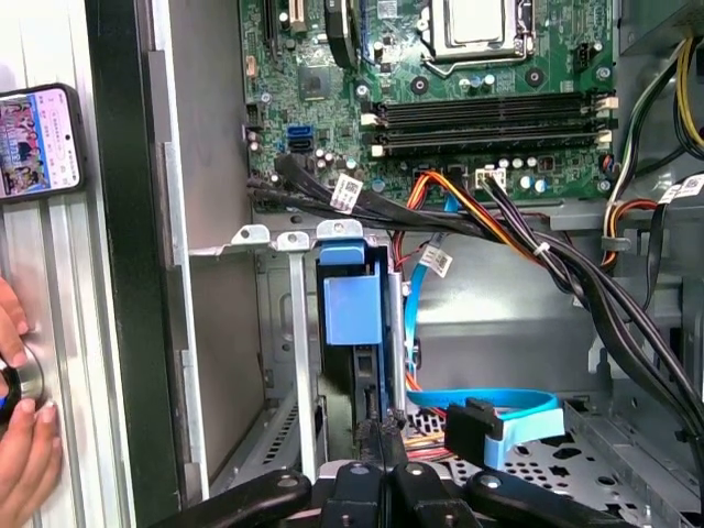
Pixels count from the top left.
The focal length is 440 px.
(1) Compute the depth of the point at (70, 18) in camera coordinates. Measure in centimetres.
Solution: ~32.5 cm.
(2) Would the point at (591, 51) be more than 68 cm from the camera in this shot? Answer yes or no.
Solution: No.
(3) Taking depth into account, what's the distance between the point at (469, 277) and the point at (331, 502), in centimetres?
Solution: ~24.5 cm.
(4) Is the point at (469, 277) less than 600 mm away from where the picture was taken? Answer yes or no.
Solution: Yes.
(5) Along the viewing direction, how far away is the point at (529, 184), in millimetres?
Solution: ~284 mm.
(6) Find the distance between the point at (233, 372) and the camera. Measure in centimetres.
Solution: ~26.2 cm.
